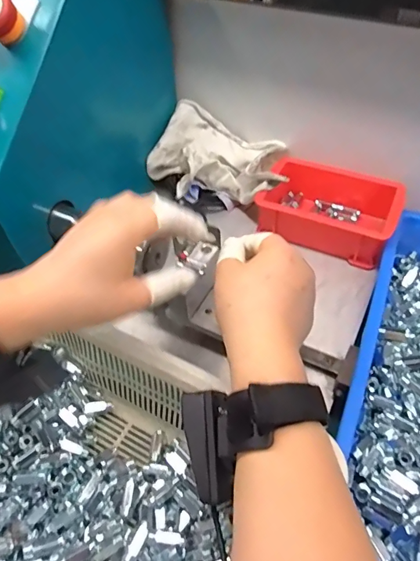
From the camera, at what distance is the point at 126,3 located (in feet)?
1.39

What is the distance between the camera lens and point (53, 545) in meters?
0.31

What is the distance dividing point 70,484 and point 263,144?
16.81 inches

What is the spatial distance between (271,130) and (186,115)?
0.11 m

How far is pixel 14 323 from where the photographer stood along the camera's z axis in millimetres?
260

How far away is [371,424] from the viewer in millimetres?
346

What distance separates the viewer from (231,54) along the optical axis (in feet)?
1.59

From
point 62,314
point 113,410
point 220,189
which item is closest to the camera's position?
point 62,314

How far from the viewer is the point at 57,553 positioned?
0.997 ft

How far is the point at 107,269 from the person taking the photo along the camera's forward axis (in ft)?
0.89

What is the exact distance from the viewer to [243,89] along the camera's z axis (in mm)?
505

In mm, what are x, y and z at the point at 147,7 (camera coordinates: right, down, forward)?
(-64, -281, 443)

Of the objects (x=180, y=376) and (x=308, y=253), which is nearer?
(x=180, y=376)

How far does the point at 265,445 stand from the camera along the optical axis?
0.748 ft

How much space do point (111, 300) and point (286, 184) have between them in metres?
0.32

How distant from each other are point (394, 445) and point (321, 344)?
10.5 centimetres

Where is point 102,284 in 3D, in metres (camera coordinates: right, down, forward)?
(-0.068, 0.003, 0.272)

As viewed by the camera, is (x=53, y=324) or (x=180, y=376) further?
(x=180, y=376)

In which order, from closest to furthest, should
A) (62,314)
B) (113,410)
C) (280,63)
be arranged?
(62,314) → (113,410) → (280,63)

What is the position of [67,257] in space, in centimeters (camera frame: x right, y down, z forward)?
(-9.1, -1.4, 27.0)

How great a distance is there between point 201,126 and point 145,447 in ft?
1.28

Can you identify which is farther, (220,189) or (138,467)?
(220,189)

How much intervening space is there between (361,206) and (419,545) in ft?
1.14
